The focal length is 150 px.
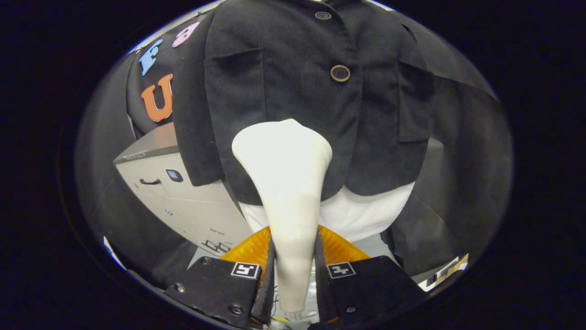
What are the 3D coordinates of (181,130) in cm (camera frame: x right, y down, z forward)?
(-15.9, -5.7, 15.0)

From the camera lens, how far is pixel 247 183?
0.18 m

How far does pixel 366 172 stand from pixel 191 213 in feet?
1.54

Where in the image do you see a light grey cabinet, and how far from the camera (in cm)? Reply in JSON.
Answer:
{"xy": [178, 197], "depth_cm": 28.8}

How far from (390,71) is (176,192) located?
512 millimetres

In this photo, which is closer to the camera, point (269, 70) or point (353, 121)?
point (269, 70)

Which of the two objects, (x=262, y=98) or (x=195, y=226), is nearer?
(x=262, y=98)

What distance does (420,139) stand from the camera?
0.18 metres

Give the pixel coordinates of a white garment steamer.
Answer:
(286, 184)

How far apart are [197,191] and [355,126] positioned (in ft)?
1.10

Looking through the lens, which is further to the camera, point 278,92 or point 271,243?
point 278,92

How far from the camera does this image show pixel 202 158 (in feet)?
0.59

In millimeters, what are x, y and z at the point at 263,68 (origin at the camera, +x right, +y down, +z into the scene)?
(-35, -117, 118)

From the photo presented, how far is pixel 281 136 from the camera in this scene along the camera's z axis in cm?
13.5

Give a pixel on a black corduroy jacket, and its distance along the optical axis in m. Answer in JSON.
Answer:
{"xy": [293, 68], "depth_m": 0.119}

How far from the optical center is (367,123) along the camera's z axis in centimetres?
16.2

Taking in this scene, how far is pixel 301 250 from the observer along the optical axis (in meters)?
0.10

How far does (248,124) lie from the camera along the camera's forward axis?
14.6 cm

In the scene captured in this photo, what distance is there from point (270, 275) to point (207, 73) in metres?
0.22

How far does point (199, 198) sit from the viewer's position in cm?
28.7
